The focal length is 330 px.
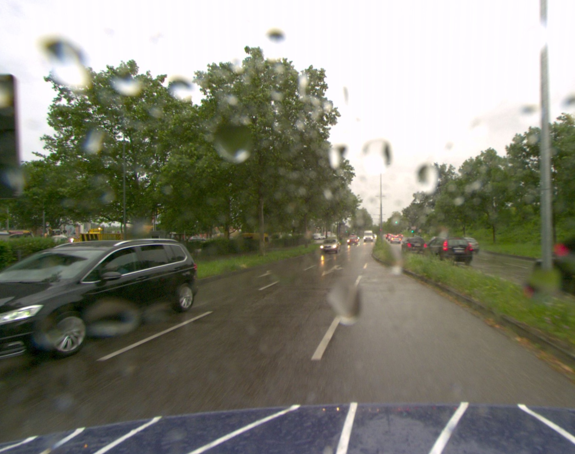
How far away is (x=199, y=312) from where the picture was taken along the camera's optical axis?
8303 mm

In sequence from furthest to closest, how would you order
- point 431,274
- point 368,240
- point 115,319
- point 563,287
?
point 368,240
point 431,274
point 563,287
point 115,319

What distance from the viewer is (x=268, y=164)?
82.5ft

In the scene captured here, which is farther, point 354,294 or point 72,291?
point 354,294

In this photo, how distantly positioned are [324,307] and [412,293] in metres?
2.92

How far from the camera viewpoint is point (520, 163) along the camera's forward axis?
23.8m

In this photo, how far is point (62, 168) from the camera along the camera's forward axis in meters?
25.4

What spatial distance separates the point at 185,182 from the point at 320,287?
511 inches

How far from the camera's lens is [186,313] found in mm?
7998

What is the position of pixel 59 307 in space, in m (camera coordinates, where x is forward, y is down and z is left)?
(5.27, 1.13, 3.06)

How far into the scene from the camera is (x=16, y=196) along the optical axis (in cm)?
838

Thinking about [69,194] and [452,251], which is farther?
[69,194]

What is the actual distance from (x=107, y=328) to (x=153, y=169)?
23.9 metres

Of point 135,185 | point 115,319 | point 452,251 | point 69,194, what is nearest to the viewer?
point 115,319

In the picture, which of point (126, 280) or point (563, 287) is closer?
point (126, 280)

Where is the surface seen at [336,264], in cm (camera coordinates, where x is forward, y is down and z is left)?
(1943, 226, -311)

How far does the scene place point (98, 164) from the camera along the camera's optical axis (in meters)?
24.3

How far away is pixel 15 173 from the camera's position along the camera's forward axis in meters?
8.36

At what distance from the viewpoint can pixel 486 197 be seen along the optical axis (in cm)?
3488

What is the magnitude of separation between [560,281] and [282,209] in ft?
100

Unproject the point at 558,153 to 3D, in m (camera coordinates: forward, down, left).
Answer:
(20.94, -5.58, -20.08)

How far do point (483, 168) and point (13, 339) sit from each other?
4628 cm

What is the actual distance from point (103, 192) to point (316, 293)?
65.3 ft
